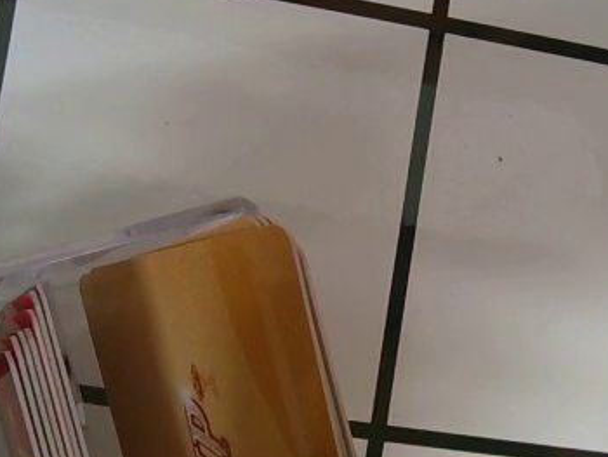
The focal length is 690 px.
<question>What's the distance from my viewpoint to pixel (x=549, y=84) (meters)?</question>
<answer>0.168 meters</answer>
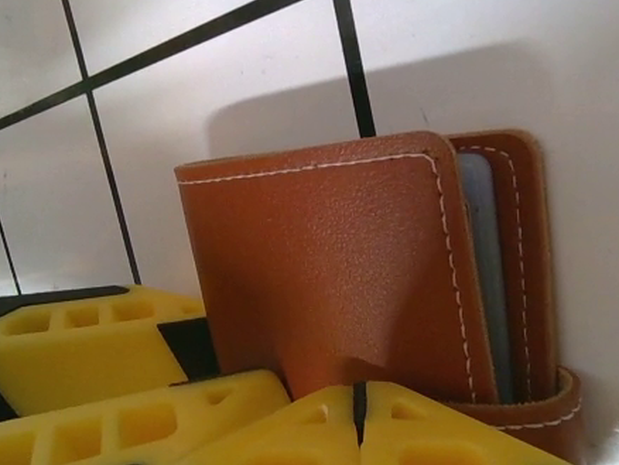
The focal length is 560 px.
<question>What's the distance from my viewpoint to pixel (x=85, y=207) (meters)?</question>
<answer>0.192 meters</answer>
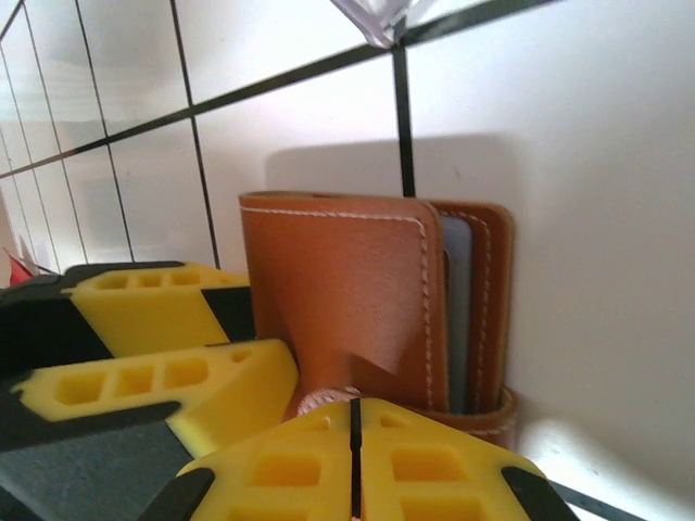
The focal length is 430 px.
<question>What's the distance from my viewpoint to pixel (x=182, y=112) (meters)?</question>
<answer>0.169 meters</answer>
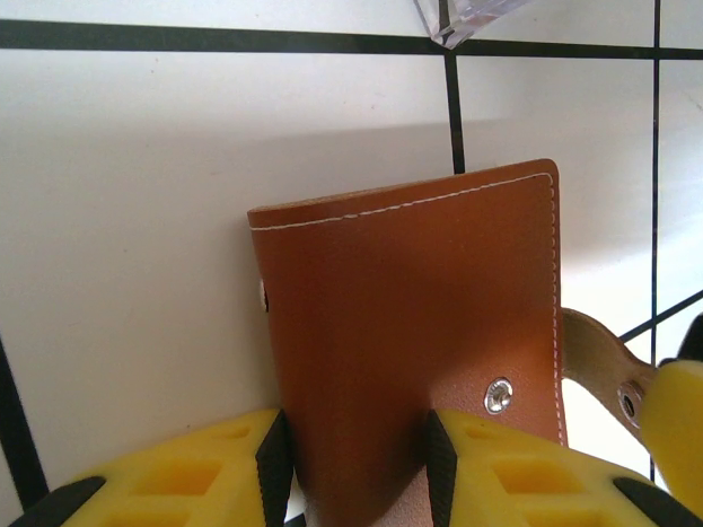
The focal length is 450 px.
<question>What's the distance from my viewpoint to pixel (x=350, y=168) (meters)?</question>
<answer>0.096 meters</answer>
